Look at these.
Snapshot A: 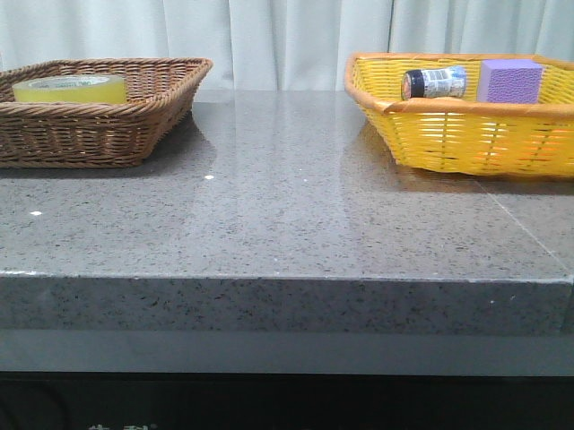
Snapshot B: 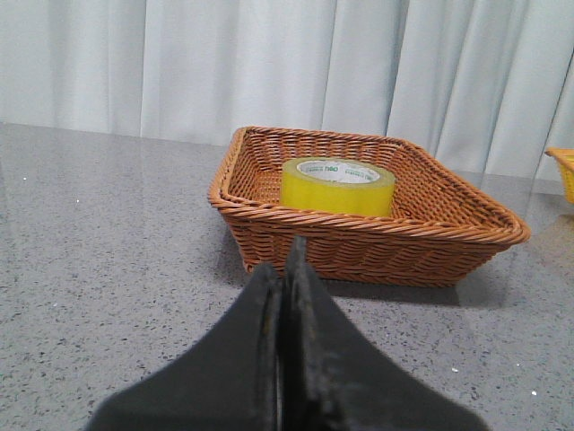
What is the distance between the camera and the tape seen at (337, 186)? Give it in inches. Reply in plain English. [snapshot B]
About 15.2 inches.
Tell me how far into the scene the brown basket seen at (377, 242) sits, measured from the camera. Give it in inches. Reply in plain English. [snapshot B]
That's 12.3 inches.
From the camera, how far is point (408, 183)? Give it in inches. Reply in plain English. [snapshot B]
I'd estimate 20.9 inches.
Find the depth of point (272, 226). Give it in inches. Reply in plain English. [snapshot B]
Its depth is about 12.0 inches.
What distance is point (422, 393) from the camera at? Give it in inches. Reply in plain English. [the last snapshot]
It's roughly 2.5 inches from the lens.
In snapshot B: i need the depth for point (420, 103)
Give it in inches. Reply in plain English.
That's 29.8 inches.
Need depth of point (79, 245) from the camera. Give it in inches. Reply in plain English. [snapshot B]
Close to 14.5 inches.
